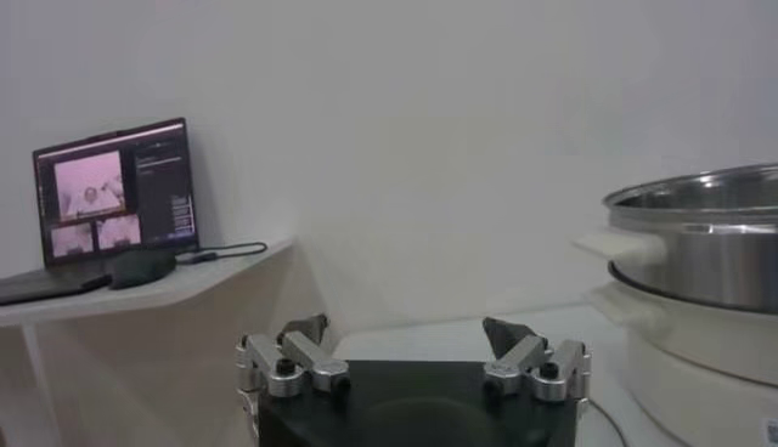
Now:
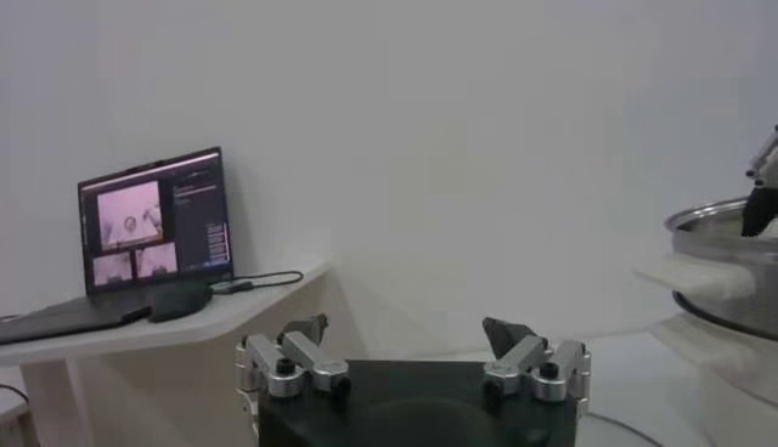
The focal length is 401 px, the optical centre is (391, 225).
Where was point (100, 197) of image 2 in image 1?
[57, 166]
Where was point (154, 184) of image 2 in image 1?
[116, 154]
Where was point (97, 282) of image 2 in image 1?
[57, 254]
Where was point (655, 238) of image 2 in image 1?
[604, 217]
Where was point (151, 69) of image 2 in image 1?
[110, 34]
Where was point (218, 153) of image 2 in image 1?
[182, 124]
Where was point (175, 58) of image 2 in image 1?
[136, 24]
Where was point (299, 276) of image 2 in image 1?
[263, 247]
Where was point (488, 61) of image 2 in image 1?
[453, 40]
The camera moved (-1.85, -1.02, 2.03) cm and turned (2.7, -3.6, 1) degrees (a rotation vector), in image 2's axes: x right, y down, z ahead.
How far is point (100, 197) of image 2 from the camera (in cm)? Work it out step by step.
Match in image 1: (57, 166)
Lens distortion: small
With the camera's turn undone = (57, 166) rotated by (-2.7, 3.6, -1) degrees = (98, 193)
Shift in y = 193 - 197 = -4 px, too small to triangulate
Estimated depth ≈ 83.9 cm
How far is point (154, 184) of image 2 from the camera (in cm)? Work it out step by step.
Match in image 1: (116, 154)
Lens distortion: small
With the camera's turn undone = (116, 154) rotated by (-2.7, 3.6, -1) degrees = (152, 180)
Shift in y = 180 - 184 = -4 px, too small to triangulate
Estimated depth ≈ 80.4 cm
